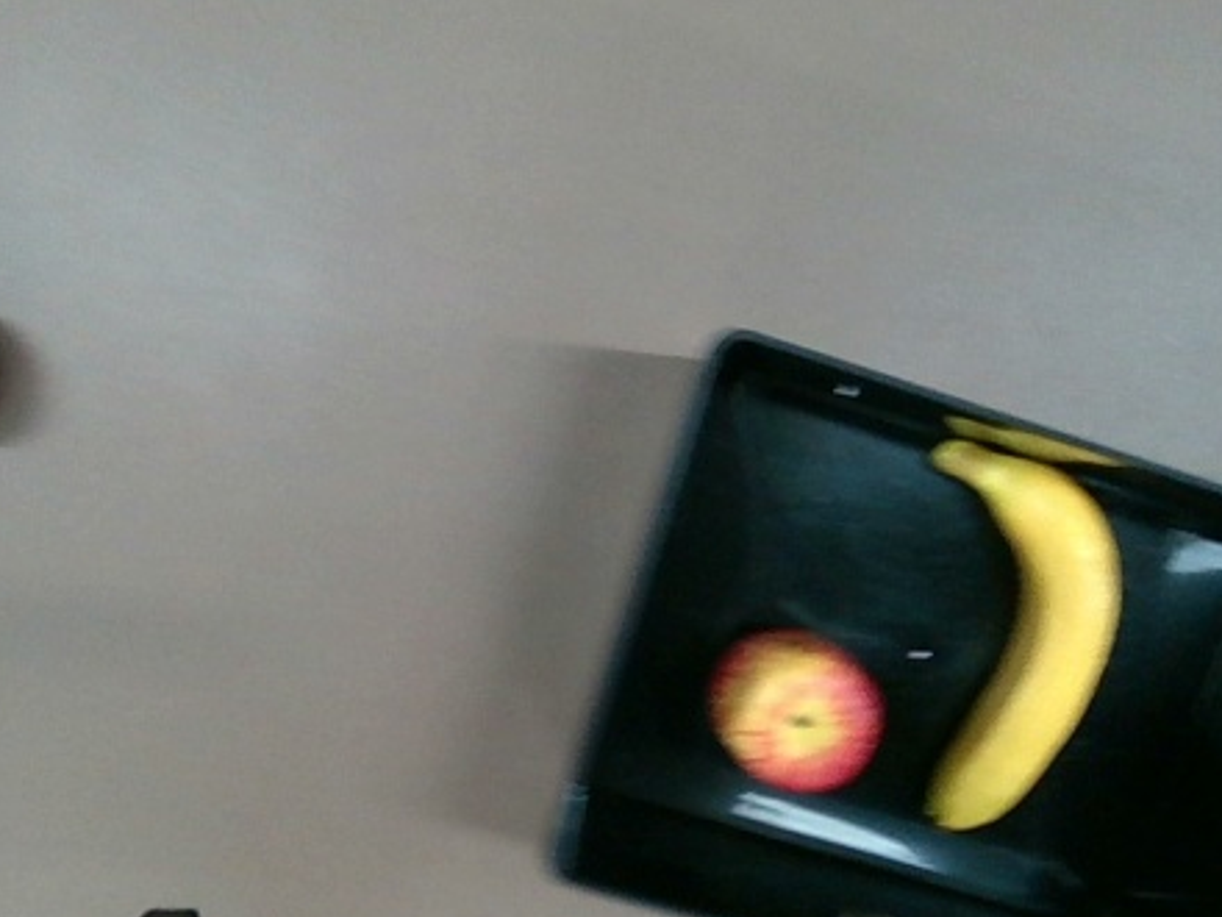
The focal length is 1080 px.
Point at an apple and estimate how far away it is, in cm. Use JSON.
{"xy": [795, 712], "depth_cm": 47.8}
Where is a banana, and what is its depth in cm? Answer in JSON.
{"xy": [1037, 693], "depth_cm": 50.6}
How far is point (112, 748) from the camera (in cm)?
55.1
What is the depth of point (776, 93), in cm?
49.7
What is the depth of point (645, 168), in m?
0.502
